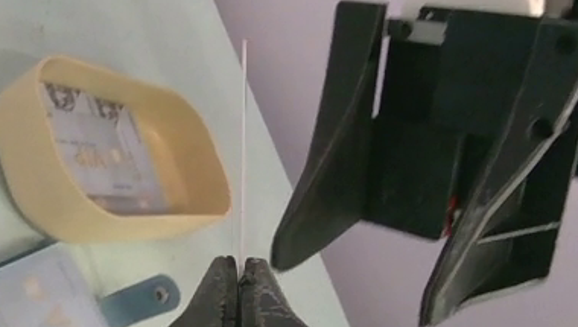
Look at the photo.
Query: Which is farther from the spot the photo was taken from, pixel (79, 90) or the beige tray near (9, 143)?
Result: That would be pixel (79, 90).
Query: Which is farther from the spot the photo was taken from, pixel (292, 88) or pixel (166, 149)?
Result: That would be pixel (292, 88).
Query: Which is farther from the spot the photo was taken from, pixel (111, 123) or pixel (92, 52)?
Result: That would be pixel (92, 52).
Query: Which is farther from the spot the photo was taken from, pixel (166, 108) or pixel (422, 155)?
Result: That would be pixel (166, 108).
